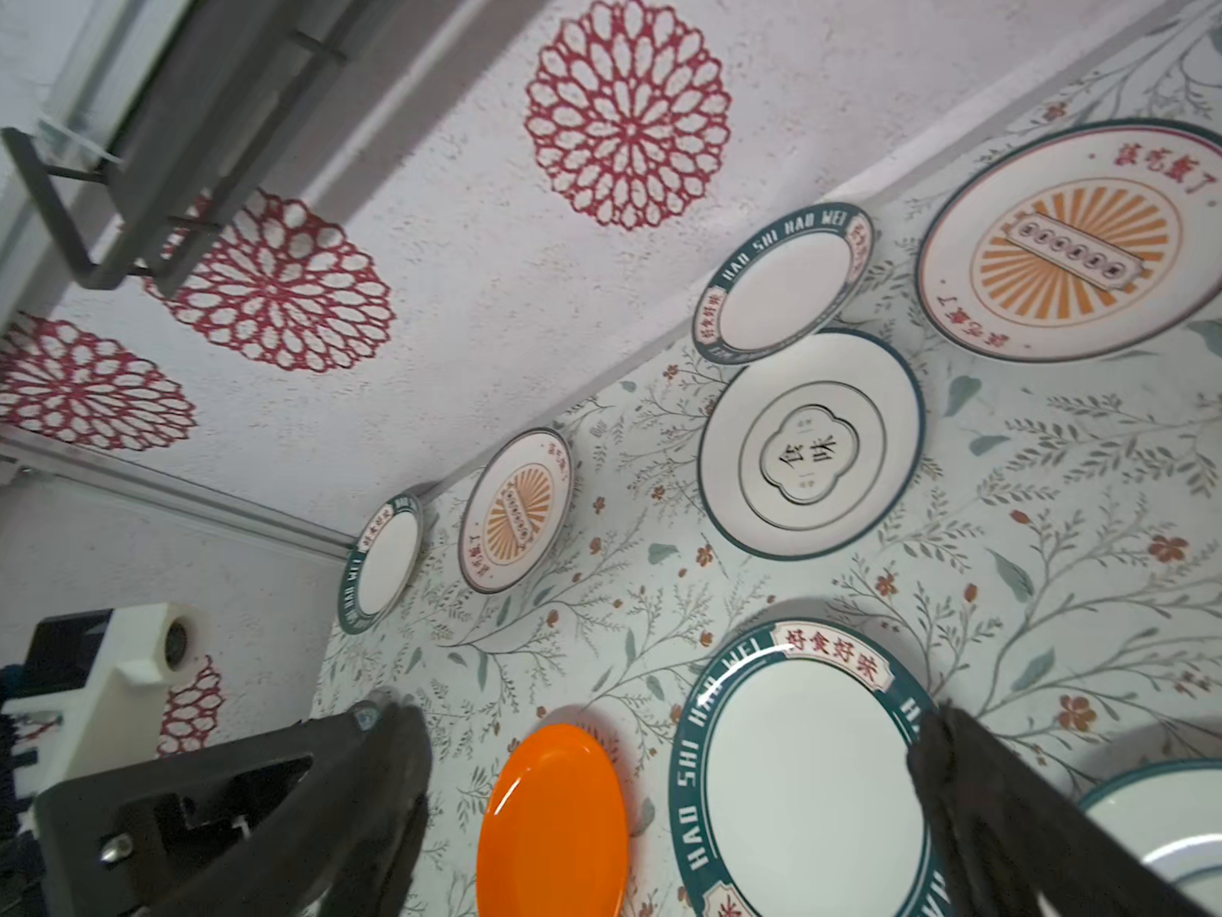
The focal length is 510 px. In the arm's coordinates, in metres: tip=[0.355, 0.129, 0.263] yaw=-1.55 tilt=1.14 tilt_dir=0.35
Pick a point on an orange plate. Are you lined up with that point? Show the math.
Orange plate: pixel (553, 835)
Where the gripper would land if it went straight down: (964, 772)
Offset right in the image ≈ -0.292 m
Offset up in the image ≈ -0.030 m
Image right, in the arm's axes = (cos(yaw), sin(yaw)) = (cos(-1.55), sin(-1.55)) = (0.021, -1.000)
Image up, in the arm's axes = (-sin(yaw), cos(yaw)) = (1.000, 0.021)
Move = offset right × image right + offset up × image up = -0.292 × (0.021, -1.000) + (-0.030) × (1.000, 0.021) = (-0.036, 0.291) m
New position = tip + move = (0.355, 0.129) + (-0.036, 0.291) = (0.319, 0.420) m
Length of the move = √((-0.036)² + 0.291²) = 0.293 m
Lined up (within 0.02 m)? 0.293 ≥ 0.02, so no
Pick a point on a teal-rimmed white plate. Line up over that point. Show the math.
Teal-rimmed white plate: pixel (803, 835)
Where the gripper would land if it went straight down: (964, 772)
Offset right in the image ≈ -0.096 m
Offset up in the image ≈ -0.027 m
Image right, in the arm's axes = (cos(yaw), sin(yaw)) = (cos(-1.55), sin(-1.55)) = (0.021, -1.000)
Image up, in the arm's axes = (-sin(yaw), cos(yaw)) = (1.000, 0.021)
Move = offset right × image right + offset up × image up = -0.096 × (0.021, -1.000) + (-0.027) × (1.000, 0.021) = (-0.029, 0.095) m
New position = tip + move = (0.355, 0.129) + (-0.029, 0.095) = (0.326, 0.224) m
Length of the move = √((-0.029)² + 0.095²) = 0.099 m
Lined up before the move (within 0.02 m)? 0.099 ≥ 0.02, so no
